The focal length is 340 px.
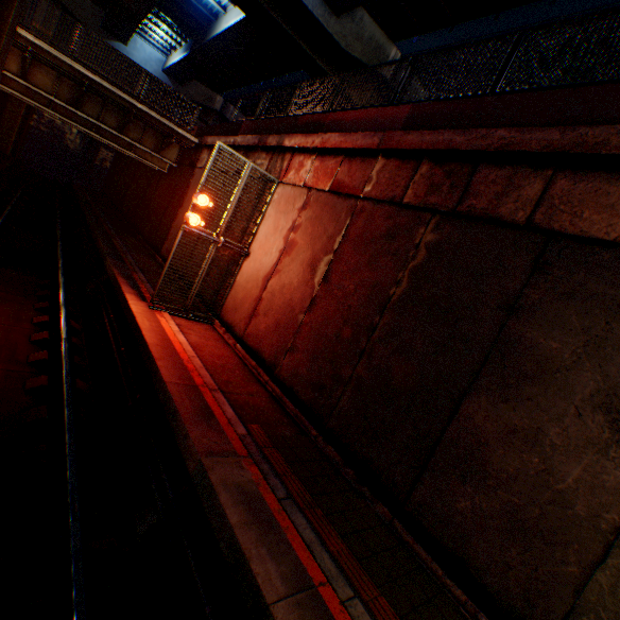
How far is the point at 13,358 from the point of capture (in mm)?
6873

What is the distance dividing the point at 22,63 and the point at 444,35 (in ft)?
66.1

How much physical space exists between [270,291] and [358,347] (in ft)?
11.8

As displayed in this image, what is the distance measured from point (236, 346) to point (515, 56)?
8.76m

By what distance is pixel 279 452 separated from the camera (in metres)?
5.61

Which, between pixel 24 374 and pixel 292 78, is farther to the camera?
pixel 292 78

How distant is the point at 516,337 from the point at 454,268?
4.85ft

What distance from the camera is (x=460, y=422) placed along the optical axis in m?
4.94

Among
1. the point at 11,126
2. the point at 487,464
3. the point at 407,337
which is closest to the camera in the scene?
the point at 487,464

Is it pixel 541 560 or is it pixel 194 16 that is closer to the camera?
pixel 541 560

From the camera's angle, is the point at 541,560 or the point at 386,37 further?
the point at 386,37

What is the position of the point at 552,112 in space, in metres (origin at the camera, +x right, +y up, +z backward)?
(3.80, 3.11, -5.27)

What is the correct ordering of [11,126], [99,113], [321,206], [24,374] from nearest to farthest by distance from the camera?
[24,374], [321,206], [99,113], [11,126]

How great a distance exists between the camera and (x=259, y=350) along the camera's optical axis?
897cm

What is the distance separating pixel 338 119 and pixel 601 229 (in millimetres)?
7279

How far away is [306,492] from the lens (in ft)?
16.3

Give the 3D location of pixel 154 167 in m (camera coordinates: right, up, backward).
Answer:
(-8.84, 8.13, -19.34)

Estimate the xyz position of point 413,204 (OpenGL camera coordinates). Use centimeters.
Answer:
(199, 204, -650)

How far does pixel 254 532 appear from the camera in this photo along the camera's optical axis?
3915 mm

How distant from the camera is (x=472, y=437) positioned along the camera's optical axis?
476 centimetres

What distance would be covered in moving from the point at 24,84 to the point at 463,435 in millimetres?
20297

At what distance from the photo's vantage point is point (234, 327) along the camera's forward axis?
10206 mm

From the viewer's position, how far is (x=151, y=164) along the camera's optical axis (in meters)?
19.0
